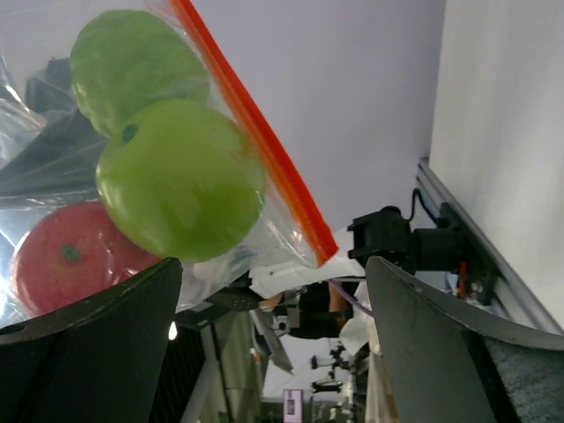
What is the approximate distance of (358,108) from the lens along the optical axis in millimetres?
723

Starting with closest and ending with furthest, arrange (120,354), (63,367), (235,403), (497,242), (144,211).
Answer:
(63,367) < (120,354) < (144,211) < (497,242) < (235,403)

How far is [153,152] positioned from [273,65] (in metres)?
0.621

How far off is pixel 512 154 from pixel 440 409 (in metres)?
0.360

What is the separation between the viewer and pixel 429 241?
47.6 cm

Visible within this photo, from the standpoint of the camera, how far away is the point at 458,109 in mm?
510

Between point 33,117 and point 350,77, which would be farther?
point 350,77

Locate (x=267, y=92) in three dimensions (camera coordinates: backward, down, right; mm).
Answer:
(-730, -259, -31)

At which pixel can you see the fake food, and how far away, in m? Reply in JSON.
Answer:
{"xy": [177, 181], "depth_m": 0.151}

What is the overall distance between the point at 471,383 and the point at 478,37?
498 millimetres

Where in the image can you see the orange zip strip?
[256, 132]

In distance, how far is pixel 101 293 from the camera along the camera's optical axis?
9.9 cm

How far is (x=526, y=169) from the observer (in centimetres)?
33.1

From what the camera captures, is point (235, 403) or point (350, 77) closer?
point (350, 77)

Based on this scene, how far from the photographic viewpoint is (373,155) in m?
0.764

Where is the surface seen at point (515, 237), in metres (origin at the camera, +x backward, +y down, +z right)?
(-0.352, 0.024, 0.241)

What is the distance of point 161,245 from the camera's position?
0.508 ft

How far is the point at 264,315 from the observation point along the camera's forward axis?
0.729 m

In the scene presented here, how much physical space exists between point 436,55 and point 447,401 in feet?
2.382
